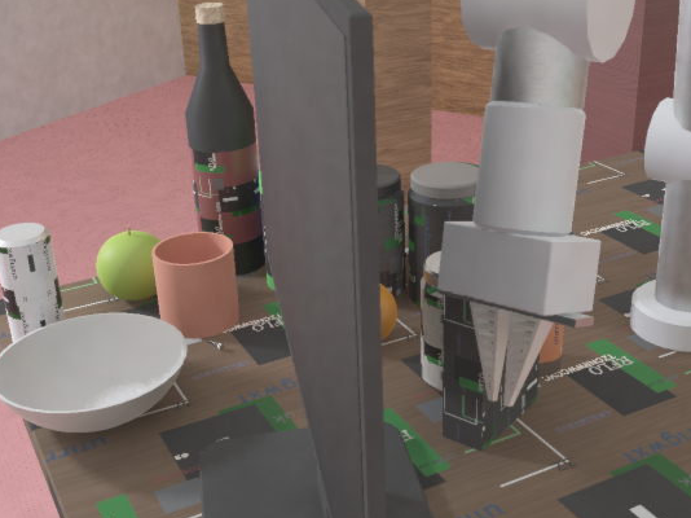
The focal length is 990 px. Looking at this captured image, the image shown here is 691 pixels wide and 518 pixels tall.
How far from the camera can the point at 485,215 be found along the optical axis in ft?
2.03

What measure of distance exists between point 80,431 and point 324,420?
0.36m

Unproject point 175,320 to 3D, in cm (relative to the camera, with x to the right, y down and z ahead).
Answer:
(-17.4, 6.3, 100.8)

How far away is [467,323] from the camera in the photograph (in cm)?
77.7

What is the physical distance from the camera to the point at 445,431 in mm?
835

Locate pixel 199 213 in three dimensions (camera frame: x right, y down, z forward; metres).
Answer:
(-0.165, -0.052, 1.123)

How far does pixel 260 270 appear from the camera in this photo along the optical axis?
1.15 meters

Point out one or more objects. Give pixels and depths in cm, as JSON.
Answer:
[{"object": "bottle", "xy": [224, 146], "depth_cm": 107.6}, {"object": "can", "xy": [27, 277], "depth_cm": 93.0}, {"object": "mug", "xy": [197, 285], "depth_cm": 98.7}, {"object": "bowl", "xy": [89, 371], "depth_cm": 94.5}]

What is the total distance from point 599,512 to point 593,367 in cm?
21.1

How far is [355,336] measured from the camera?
15.59 inches

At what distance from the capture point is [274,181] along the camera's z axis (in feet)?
2.41

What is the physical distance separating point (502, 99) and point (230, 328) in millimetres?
501

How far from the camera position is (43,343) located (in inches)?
36.87

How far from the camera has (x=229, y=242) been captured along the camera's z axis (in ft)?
3.35
